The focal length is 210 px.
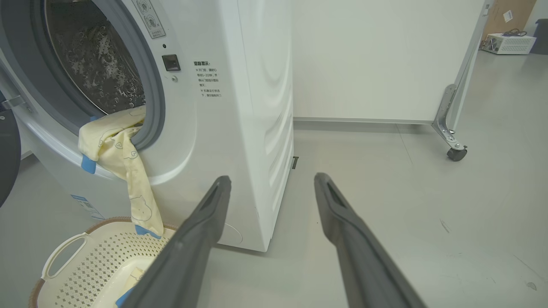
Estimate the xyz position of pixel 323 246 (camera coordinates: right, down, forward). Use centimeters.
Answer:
(12.7, 23.8, 54.7)

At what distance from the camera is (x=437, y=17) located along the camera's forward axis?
2.209 feet

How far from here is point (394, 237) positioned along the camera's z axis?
1.809 feet

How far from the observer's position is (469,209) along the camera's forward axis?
0.599 m

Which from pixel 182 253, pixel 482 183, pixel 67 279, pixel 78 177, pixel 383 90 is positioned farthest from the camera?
pixel 383 90

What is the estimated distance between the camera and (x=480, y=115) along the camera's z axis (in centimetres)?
101.8

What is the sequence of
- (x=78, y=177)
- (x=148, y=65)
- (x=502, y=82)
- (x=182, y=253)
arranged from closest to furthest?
(x=182, y=253)
(x=148, y=65)
(x=78, y=177)
(x=502, y=82)

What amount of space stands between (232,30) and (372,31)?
676 mm

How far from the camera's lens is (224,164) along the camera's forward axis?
36.4 centimetres

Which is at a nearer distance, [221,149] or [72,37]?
[221,149]

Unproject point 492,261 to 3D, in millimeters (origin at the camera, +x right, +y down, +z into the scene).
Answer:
(515, 252, 476)

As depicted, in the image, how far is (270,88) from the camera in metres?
0.429

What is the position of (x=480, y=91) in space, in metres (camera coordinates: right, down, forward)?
(1.241, -0.376, 1.231)

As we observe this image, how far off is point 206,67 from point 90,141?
0.312 m

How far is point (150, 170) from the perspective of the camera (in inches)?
17.69

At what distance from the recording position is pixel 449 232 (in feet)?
1.793

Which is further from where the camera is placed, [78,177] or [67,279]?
[78,177]

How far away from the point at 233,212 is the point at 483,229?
0.652m

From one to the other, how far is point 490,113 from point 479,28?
1.862 ft

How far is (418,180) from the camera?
0.709m

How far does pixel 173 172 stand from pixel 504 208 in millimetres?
887

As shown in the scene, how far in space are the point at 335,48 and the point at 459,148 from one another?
57.3 cm

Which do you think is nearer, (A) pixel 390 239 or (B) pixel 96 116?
(B) pixel 96 116
